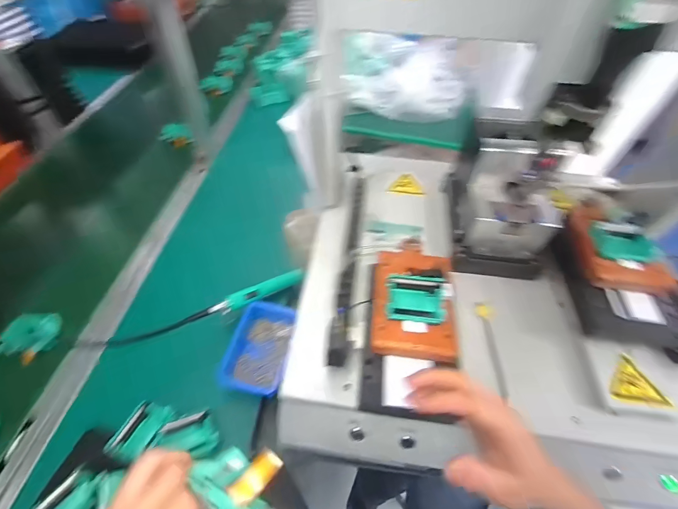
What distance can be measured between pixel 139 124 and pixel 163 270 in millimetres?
572

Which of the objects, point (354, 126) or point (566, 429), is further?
point (354, 126)

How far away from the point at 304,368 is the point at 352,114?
0.931 m

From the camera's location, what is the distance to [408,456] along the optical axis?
1.486ft

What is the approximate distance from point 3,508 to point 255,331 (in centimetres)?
40.0

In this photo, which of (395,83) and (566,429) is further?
(395,83)

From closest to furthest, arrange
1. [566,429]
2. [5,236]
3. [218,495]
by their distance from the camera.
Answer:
[218,495] → [566,429] → [5,236]

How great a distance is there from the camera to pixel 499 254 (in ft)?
1.728

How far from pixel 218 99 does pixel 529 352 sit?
1184mm

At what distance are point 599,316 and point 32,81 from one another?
4.504 feet

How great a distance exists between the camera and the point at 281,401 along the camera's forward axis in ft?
1.489

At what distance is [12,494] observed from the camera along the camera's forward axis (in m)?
0.460

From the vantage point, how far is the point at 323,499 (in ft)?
3.491

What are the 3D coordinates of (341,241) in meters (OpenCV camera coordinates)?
(0.004, -0.023, 0.569)

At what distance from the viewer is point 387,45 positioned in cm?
114.2

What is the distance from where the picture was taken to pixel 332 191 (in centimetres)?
63.7

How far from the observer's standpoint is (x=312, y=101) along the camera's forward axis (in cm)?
47.9

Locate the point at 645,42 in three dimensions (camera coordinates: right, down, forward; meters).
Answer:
(0.280, -0.194, 0.301)

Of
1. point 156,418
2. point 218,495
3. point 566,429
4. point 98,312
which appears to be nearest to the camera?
point 218,495

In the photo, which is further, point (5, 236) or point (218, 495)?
point (5, 236)

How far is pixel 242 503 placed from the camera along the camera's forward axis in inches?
8.60

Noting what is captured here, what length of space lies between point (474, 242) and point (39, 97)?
3.887 feet

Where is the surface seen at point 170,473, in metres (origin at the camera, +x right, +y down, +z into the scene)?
(-0.120, 0.155, 0.234)
